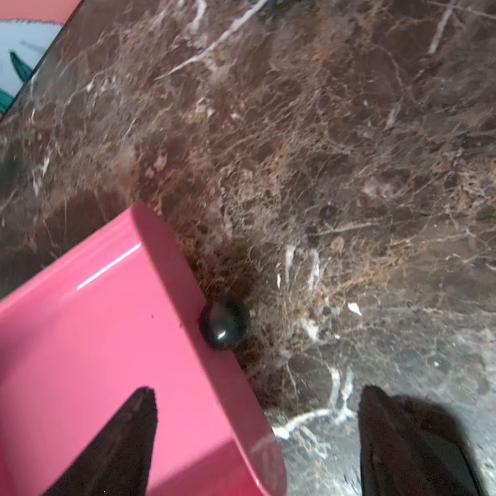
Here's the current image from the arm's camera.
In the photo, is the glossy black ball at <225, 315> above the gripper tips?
yes

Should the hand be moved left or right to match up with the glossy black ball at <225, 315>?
left

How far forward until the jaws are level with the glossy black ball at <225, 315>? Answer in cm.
7.8 cm

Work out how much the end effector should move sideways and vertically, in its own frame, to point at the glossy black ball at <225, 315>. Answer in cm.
left: 1.8 cm; down: 3.9 cm

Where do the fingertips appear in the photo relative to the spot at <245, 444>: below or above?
above

